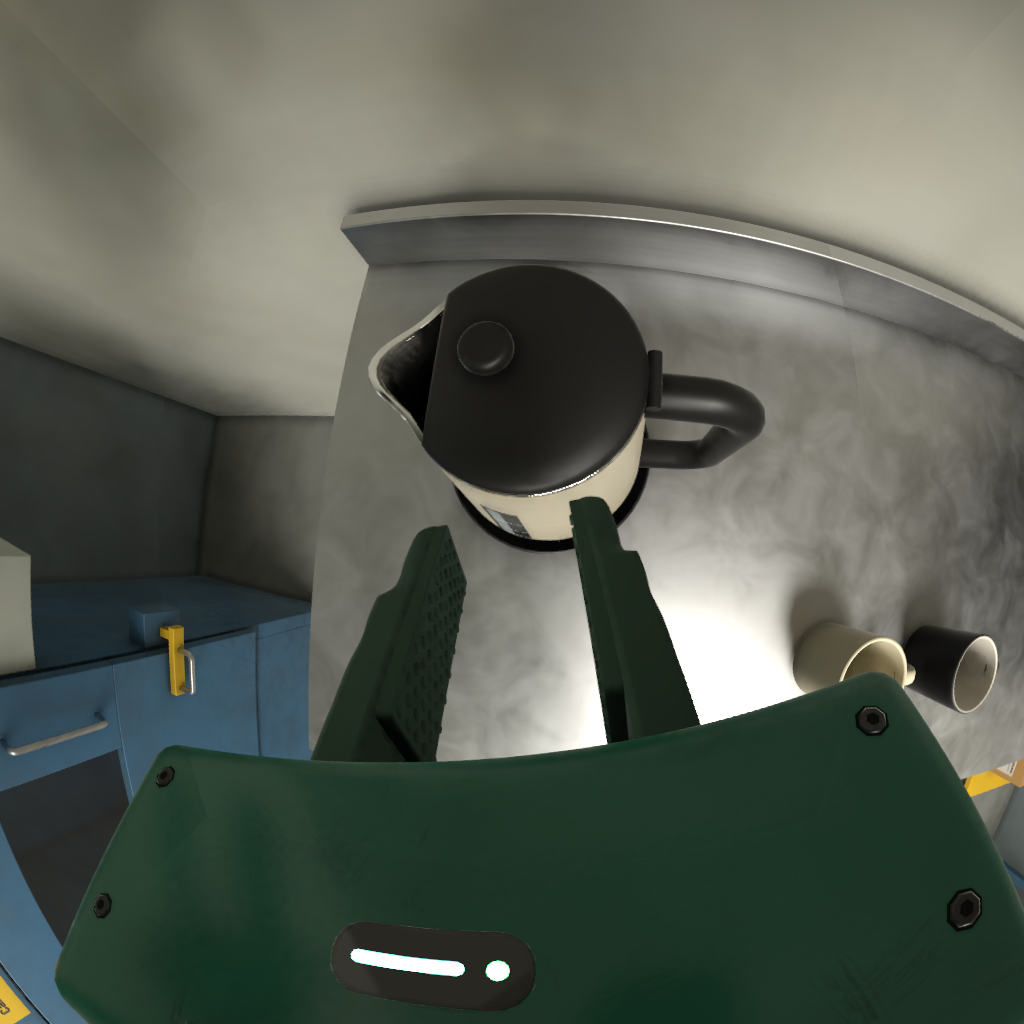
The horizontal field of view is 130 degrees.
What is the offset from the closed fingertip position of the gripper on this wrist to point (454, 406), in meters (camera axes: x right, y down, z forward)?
(-0.027, -0.052, 0.052)

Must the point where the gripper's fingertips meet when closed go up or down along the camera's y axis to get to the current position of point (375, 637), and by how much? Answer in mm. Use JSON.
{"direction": "down", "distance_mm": 23}

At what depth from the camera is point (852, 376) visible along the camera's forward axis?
0.373m

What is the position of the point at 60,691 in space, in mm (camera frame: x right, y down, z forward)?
(-704, 280, 407)

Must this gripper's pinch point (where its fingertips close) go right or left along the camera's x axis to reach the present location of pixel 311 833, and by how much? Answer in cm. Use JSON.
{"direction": "left", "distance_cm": 2.4}

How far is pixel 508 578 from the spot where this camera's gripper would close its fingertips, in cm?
27.2

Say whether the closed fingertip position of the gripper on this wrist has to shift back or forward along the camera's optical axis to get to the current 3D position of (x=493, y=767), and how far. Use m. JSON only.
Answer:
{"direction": "back", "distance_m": 0.102}

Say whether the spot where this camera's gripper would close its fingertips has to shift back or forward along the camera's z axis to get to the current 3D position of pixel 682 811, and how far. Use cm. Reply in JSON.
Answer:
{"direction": "back", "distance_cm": 11.2}

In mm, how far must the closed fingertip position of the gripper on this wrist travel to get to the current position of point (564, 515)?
118

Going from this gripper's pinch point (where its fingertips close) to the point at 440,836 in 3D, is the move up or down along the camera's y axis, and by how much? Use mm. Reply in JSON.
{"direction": "down", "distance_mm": 29}

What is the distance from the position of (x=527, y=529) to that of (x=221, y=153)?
18.27 inches

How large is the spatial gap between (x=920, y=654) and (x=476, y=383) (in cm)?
49.3

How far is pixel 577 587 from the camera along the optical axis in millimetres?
403

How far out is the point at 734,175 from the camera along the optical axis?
28.2 cm

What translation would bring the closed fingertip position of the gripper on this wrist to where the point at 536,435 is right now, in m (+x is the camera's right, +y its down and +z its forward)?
(0.009, -0.037, 0.045)

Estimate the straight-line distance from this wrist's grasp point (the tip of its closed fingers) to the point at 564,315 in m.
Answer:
0.108

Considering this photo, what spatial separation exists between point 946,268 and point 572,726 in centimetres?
63.5

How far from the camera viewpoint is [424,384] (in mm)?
256

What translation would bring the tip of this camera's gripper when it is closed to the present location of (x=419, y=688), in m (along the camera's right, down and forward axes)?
(-0.020, 0.031, -0.062)

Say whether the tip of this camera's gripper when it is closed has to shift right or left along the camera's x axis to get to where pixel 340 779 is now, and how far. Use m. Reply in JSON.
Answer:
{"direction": "left", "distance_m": 0.022}
